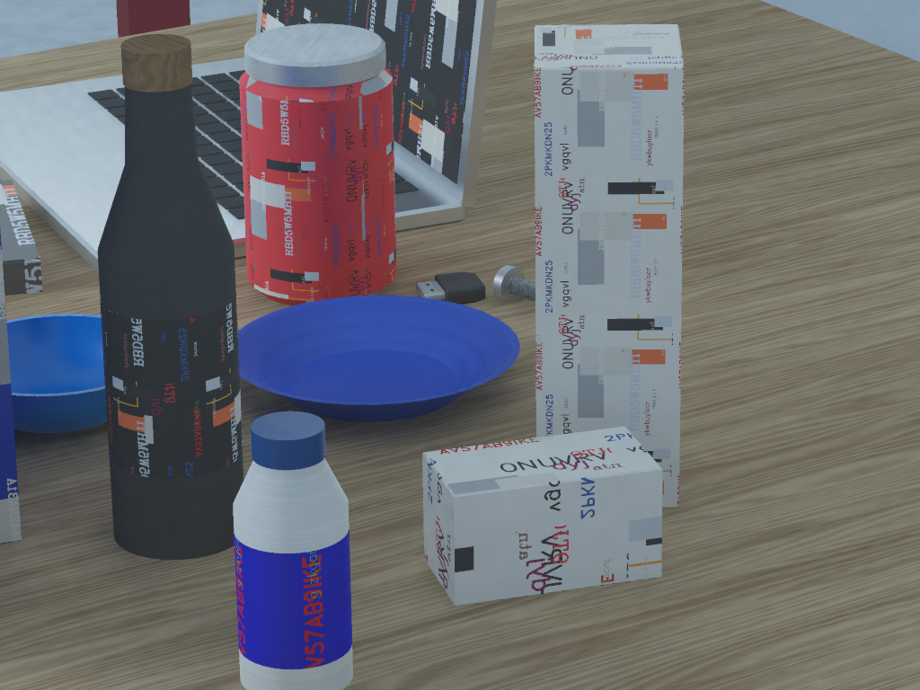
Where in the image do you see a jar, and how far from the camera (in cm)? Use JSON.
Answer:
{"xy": [318, 163], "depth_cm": 175.1}

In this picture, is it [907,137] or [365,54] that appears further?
[907,137]

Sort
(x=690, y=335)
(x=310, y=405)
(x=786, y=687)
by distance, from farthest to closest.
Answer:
1. (x=690, y=335)
2. (x=310, y=405)
3. (x=786, y=687)

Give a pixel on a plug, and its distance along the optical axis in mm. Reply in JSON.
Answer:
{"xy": [454, 287], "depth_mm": 1786}

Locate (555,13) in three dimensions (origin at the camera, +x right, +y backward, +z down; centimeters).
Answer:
(6.6, -230.2, -22.7)

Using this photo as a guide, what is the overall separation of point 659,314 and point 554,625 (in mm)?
161

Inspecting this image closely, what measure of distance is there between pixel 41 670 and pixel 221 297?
0.604ft

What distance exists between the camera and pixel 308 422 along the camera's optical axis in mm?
1354

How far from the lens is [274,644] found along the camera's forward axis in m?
1.363

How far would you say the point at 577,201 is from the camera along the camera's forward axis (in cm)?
148.8

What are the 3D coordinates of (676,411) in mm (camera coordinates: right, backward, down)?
(98, -1525, 30)

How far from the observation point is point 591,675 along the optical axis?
139.0cm

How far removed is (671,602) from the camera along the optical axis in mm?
1453

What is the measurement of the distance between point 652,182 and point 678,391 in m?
0.101

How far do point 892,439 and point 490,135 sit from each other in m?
0.513

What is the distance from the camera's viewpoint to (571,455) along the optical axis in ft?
4.821

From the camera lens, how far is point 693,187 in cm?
196.1

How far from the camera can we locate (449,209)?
190.3 centimetres

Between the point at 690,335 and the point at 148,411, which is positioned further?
the point at 690,335
